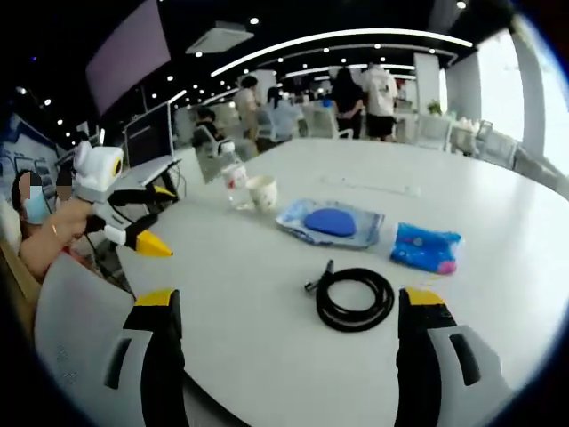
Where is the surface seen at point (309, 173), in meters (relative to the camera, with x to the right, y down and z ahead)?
(0.073, -0.122, 0.624)

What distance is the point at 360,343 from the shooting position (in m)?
0.171

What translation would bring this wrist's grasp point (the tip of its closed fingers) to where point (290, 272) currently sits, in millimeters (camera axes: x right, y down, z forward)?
(-8, 44, 163)

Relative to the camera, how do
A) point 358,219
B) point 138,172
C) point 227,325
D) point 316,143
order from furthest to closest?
point 316,143
point 138,172
point 358,219
point 227,325

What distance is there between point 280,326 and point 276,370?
62 millimetres

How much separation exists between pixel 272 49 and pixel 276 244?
4.832 metres

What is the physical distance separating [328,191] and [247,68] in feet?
17.239

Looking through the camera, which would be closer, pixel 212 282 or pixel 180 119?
pixel 212 282

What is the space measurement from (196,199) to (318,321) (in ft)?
1.811

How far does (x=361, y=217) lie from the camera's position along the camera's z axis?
14.39 inches

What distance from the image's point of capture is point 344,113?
2243 millimetres

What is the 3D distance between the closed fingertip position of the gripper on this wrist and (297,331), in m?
0.123

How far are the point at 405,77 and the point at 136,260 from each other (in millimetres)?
6014

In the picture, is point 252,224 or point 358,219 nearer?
point 358,219

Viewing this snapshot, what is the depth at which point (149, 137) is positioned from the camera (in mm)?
583

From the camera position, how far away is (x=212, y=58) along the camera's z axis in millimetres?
3097

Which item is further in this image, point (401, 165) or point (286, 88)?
point (286, 88)

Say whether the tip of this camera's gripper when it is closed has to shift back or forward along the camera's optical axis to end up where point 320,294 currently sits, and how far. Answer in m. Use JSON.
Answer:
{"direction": "forward", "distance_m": 0.106}

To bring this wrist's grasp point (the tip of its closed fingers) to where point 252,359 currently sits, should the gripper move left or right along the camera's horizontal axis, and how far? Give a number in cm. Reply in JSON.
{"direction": "left", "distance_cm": 5.4}

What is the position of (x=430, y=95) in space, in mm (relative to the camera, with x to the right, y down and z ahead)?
(3595, -2890, 3060)

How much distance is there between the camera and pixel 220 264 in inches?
12.72

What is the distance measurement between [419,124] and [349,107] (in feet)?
3.312

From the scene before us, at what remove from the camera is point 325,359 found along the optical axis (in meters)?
0.163

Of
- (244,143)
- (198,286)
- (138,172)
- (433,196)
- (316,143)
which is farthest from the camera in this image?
(244,143)

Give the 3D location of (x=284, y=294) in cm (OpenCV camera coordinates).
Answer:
(-0.5, 12.3, 25.5)

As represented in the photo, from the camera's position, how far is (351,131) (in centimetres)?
222.9

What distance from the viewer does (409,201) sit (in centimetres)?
40.1
